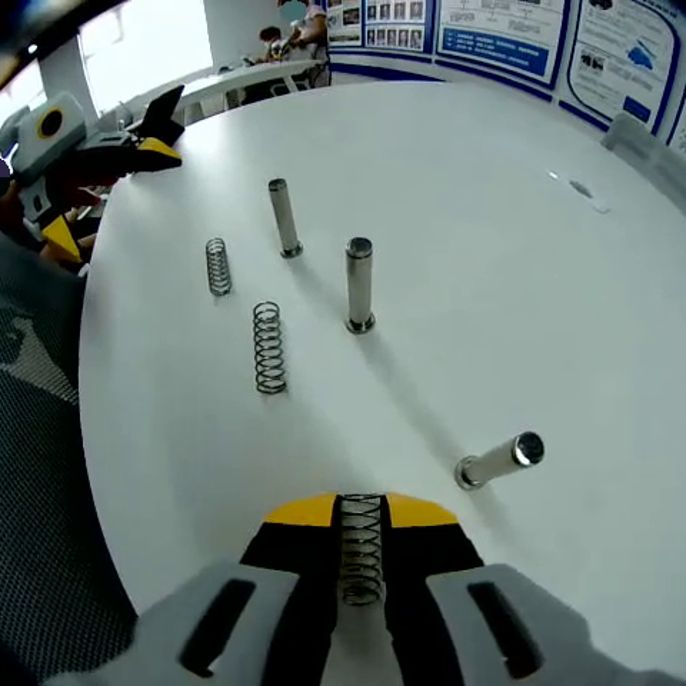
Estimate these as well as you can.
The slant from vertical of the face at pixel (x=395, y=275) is 90 deg.
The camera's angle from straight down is 32 deg.
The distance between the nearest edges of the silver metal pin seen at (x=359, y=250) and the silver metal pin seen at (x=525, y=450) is 3 in.
